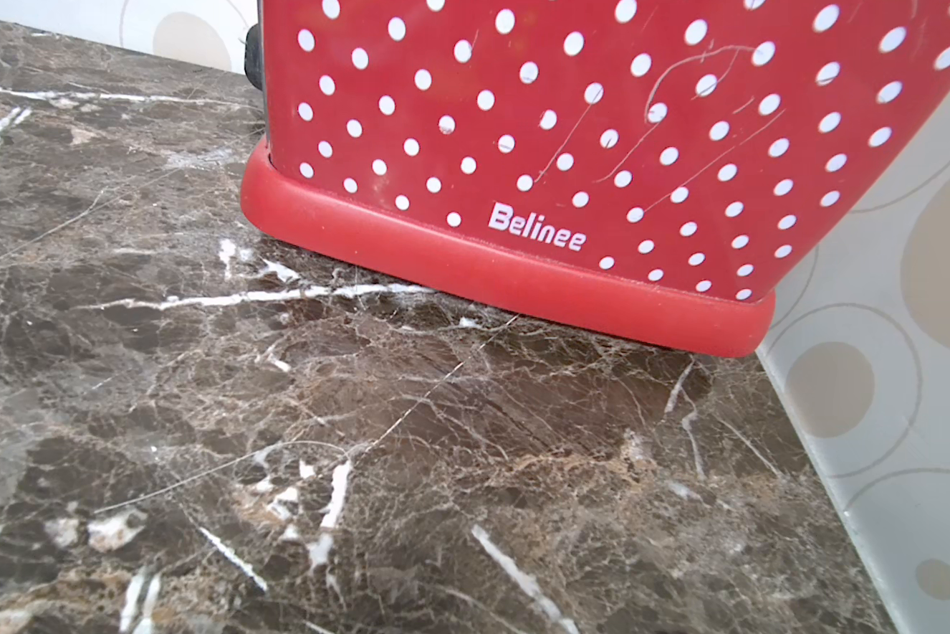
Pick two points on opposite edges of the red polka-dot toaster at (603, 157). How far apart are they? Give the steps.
True size: about 26.1 cm
Edge pixels: (252, 157), (896, 157)
Size in pixels = 896 - 252 = 644 px
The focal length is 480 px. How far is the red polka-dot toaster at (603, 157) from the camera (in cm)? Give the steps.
Depth = focal length * true size / size in pixels = 480 * 26.1 / 644 = 19.5 cm
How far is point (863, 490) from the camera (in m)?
0.28
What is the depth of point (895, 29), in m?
0.15
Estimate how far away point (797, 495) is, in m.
0.23
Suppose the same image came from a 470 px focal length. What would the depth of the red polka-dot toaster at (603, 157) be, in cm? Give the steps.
Depth = focal length * true size / size in pixels = 470 * 26.1 / 644 = 19.0 cm
